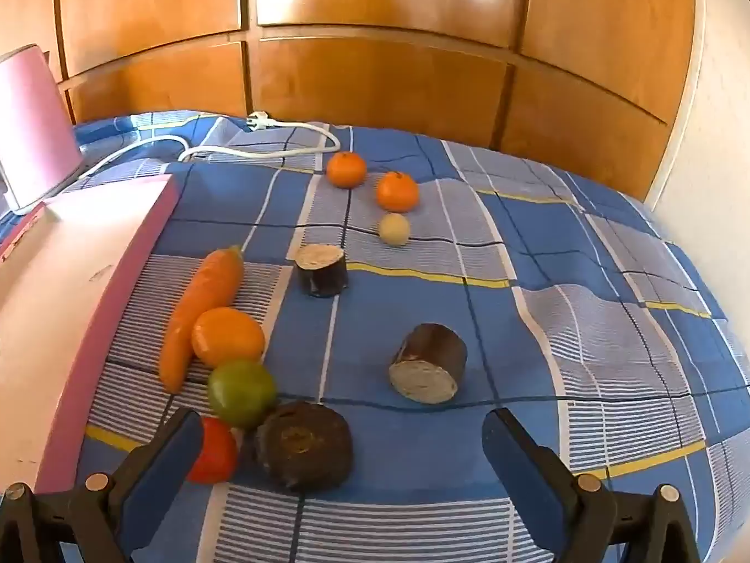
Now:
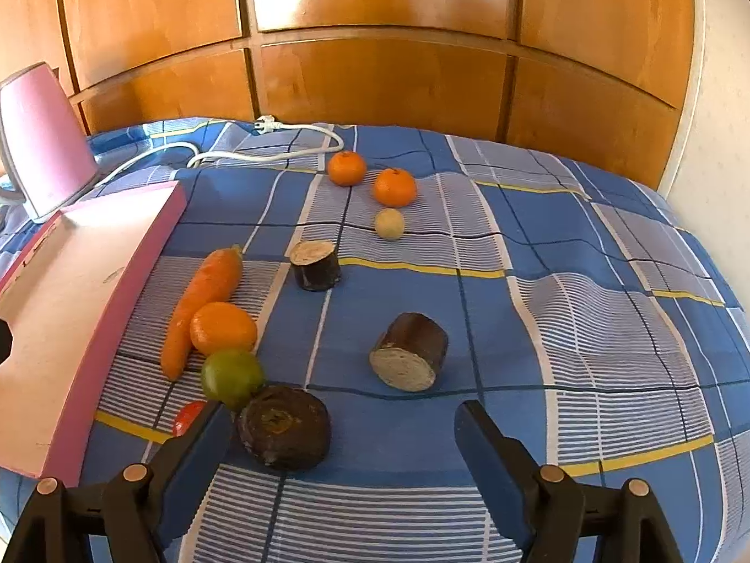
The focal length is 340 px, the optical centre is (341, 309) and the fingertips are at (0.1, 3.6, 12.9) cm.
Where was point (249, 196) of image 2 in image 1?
[245, 194]
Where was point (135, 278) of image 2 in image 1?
[126, 278]
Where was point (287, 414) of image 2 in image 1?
[309, 432]
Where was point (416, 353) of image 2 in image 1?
[439, 366]
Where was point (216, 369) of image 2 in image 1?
[226, 382]
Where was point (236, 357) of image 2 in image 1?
[247, 369]
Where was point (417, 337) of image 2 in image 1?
[438, 349]
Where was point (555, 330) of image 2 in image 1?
[561, 340]
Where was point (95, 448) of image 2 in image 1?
[88, 466]
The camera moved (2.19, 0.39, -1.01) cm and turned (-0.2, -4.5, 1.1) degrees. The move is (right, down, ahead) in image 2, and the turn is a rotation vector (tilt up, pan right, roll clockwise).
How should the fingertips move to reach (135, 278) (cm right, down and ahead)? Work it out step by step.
In image 1: (126, 278)
Lens distortion: large, but it has little effect on this depth
Without the rotation = (126, 278) rotated by (0.2, 4.5, -1.1) degrees = (161, 282)
Shift in x = 161 − 135 = 26 px
Pixels from centre = 161 − 341 = -180 px
Depth = (focal length × move right − pixels from centre × move ahead) ÷ shift = (340 × 2.19 − (-180) × (-1.01)) ÷ 26 = (744.6 − 181.8) ÷ 26 = 562.8 ÷ 26 = 21.6 cm
Right of the camera ≈ -15.1 cm
Down from the camera ≈ -2.3 cm
From the fingertips = (right, down, depth) − fingertips = (-15.1, -2.3, 21.6) − (0.1, 3.6, 12.9) = (-15.2, -5.9, 8.7) cm
Would closing now pinch that exact spot? no
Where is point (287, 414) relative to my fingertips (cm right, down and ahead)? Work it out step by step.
In image 1: (309, 432)
Lens distortion: small
Without the rotation = (309, 432) rotated by (0.2, 4.5, -1.1) degrees = (338, 431)
Shift in x = 338 − 287 = 51 px
Pixels from centre = 338 − 341 = -3 px
Depth = (focal length × move right − pixels from centre × move ahead) ÷ shift = (340 × 2.19 − (-3) × (-1.01)) ÷ 51 = (744.6 − 3.03) ÷ 51 = 741.57 ÷ 51 = 14.5 cm
Right of the camera ≈ -2.4 cm
Down from the camera ≈ 4.7 cm
From the fingertips = (right, down, depth) − fingertips = (-2.4, 4.7, 14.5) − (0.1, 3.6, 12.9) = (-2.5, 1.1, 1.6) cm
Would closing now pinch that exact spot? maybe
